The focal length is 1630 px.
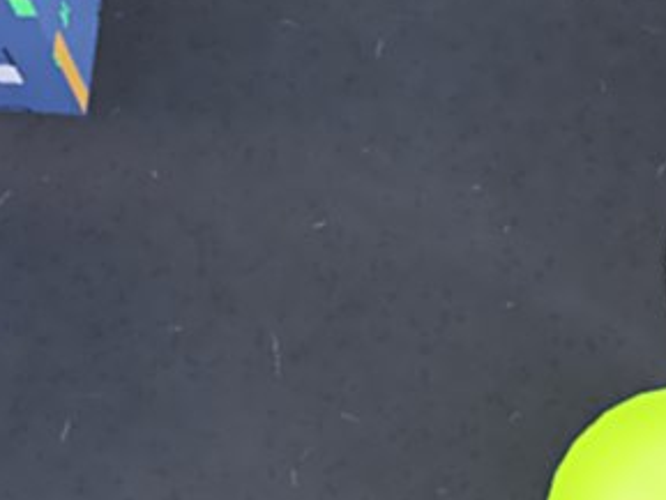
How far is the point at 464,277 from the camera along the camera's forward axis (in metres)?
0.542

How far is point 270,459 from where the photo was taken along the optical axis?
1.733ft

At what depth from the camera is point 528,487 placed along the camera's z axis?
52.6cm

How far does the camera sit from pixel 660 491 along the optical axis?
1.478 feet
